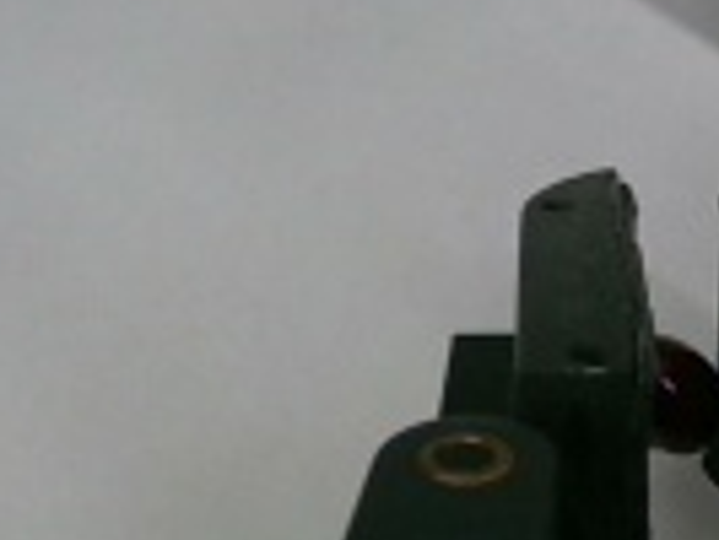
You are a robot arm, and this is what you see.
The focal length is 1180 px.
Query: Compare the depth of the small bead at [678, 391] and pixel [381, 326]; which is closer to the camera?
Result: small bead at [678, 391]
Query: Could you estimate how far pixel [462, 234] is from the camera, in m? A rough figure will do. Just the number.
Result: 0.14
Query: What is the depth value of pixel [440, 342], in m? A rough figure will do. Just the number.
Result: 0.14
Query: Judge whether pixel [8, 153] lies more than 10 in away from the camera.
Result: no
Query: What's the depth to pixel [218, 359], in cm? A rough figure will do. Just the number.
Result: 15
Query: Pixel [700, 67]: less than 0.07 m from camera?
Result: no
